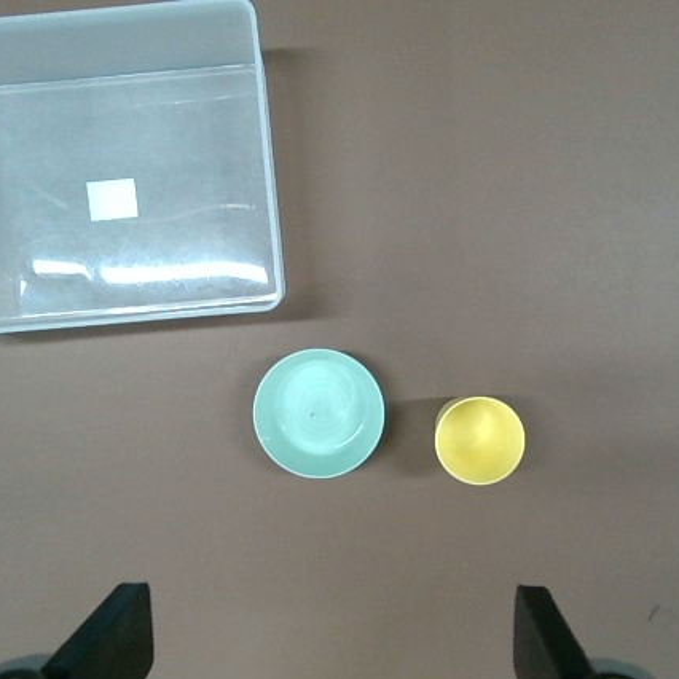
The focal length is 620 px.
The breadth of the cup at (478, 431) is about 8.2 cm.
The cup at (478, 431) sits 58.0 cm from the camera.
